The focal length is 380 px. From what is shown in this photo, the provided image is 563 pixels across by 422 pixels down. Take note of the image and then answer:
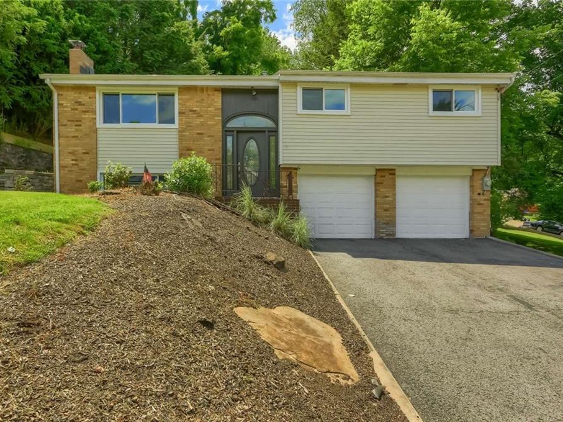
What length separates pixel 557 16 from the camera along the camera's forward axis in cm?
2048

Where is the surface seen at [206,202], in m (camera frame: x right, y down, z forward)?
(-1.71, -0.19, 8.55)

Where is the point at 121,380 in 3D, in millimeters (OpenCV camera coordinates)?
(-983, 1041, 2296)

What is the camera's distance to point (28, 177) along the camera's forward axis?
12625 mm

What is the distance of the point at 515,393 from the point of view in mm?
3626

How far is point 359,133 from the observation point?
11982 mm

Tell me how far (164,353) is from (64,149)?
1125 cm

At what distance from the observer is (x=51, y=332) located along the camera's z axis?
2.55 metres

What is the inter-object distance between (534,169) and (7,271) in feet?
73.1

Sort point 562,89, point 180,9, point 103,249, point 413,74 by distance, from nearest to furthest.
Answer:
point 103,249 → point 413,74 → point 562,89 → point 180,9

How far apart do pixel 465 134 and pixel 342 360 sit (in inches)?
421

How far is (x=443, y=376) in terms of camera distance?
3.89m

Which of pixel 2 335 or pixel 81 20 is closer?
pixel 2 335

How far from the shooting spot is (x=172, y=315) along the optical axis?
3.19m

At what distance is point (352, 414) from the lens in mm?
2903

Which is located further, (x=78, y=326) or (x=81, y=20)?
(x=81, y=20)

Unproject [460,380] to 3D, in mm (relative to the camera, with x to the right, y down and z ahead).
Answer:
(1800, 1704, 3831)

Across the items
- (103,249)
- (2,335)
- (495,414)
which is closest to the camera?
(2,335)

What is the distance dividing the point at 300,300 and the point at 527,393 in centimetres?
259

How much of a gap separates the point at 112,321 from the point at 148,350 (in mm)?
438

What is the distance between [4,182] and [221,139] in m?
7.32

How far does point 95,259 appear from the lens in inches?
148

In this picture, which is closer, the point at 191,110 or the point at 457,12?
the point at 191,110
